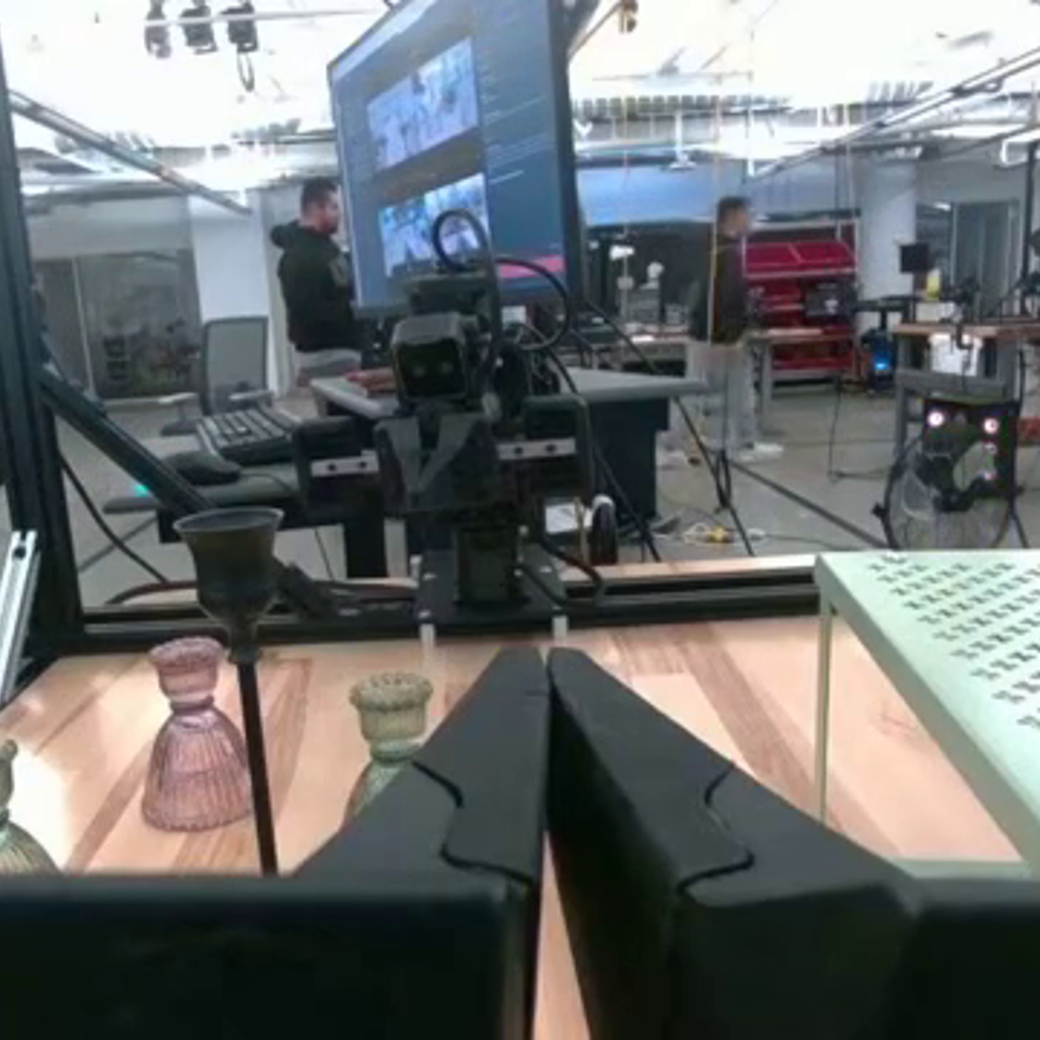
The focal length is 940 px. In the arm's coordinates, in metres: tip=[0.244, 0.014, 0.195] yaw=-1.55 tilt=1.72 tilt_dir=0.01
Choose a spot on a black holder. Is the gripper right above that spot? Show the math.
Black holder: at (226, 535)
Spot straight below the gripper: below the image
Gap right in the image ~ -0.078 m
Gap up in the image ~ 0.158 m
Image right, in the arm's axes = (cos(yaw), sin(yaw)) = (cos(-1.55), sin(-1.55)) = (0.021, -1.000)
Image up, in the arm's axes = (-sin(yaw), cos(yaw)) = (1.000, 0.021)
Move = gap right * image right + gap up * image up = -0.078 * (0.021, -1.000) + 0.158 * (1.000, 0.021) = (0.156, 0.081) m
Goal = tip + move = (0.244, 0.014) + (0.156, 0.081) = (0.400, 0.095) m
Distance to move = sqrt(0.156**2 + 0.081**2) = 0.176 m
Lined up (within 0.02 m)? 0.176 >= 0.02, so no
